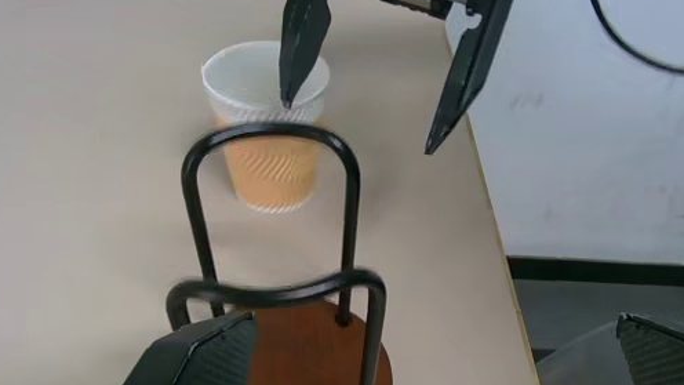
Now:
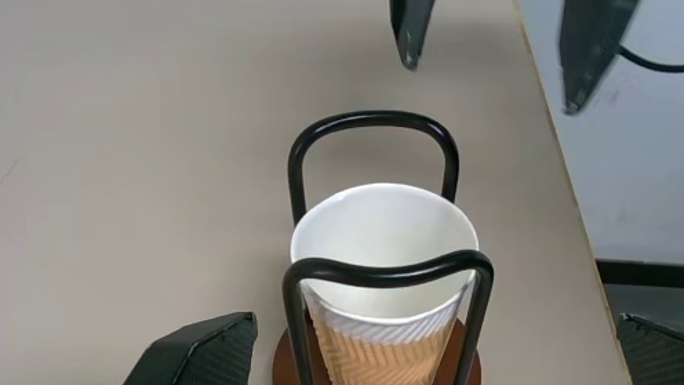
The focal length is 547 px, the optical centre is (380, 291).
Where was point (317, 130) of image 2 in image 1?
[212, 141]
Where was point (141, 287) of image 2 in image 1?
[34, 303]
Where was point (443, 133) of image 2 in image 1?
[342, 146]
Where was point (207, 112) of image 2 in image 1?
[112, 114]
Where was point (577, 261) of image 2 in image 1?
[489, 264]
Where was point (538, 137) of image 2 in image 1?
[454, 141]
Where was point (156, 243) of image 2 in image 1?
[52, 255]
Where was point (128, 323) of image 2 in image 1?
[19, 343]
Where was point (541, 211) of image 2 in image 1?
[455, 216]
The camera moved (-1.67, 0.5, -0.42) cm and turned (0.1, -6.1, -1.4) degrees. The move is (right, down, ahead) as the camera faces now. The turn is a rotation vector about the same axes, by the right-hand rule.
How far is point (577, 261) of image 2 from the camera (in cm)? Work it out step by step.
Match in image 1: (489, 264)
Lens distortion: small
With the camera's turn undone = (489, 264) rotated by (-0.1, 6.1, 1.4) degrees = (552, 268)
Shift in x = 552 - 577 = -25 px
Pixels from centre = 552 - 380 = 172 px
Depth = (focal length * move right - pixels from centre * move ahead) / shift = (547 * (-1.67) - 172 * (-0.42)) / (-25) = (-913.49 - (-72.24)) / (-25) = -841.25 / (-25) = 33.6 cm
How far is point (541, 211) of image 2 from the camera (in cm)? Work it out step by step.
Match in image 1: (455, 216)
Lens distortion: small
With the camera's turn undone = (455, 216) rotated by (-0.1, 6.1, 1.4) degrees = (517, 218)
Shift in x = 517 - 541 = -24 px
Pixels from centre = 517 - 380 = 137 px
Depth = (focal length * move right - pixels from centre * move ahead) / shift = (547 * (-1.67) - 137 * (-0.42)) / (-24) = (-913.49 - (-57.54)) / (-24) = -855.95 / (-24) = 35.7 cm
